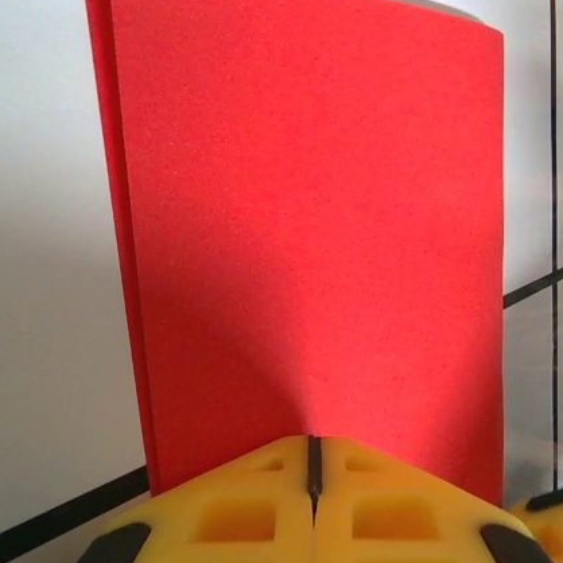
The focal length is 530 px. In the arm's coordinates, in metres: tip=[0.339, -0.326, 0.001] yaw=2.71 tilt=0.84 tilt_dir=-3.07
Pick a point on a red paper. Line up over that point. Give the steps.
Red paper: pixel (306, 155)
Where the gripper would land: (313, 463)
Offset right in the image ≈ -0.005 m
Offset up in the image ≈ 0.053 m
Image right, in the arm's axes = (cos(yaw), sin(yaw)) = (cos(2.71), sin(2.71)) = (-0.908, 0.418)
Image up, in the arm's axes = (-sin(yaw), cos(yaw)) = (-0.418, -0.908)
Move = offset right · image right + offset up · image up = -0.005 · (-0.908, 0.418) + 0.053 · (-0.418, -0.908) = (-0.018, -0.050) m
Target = tip + move = (0.339, -0.326) + (-0.018, -0.050) = (0.321, -0.376) m
Distance to move = √((-0.018)² + (-0.050)²) = 0.053 m
Lined up before the move (within 0.02 m)? 0.053 ≥ 0.02, so no
